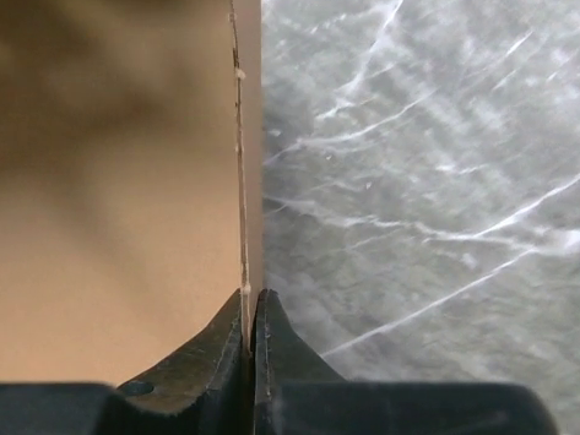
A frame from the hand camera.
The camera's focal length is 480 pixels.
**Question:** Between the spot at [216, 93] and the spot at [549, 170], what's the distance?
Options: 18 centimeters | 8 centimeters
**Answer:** 18 centimeters

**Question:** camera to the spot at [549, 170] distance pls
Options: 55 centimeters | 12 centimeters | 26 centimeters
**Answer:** 26 centimeters

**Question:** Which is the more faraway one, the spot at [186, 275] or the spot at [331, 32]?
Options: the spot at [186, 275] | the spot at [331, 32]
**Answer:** the spot at [331, 32]

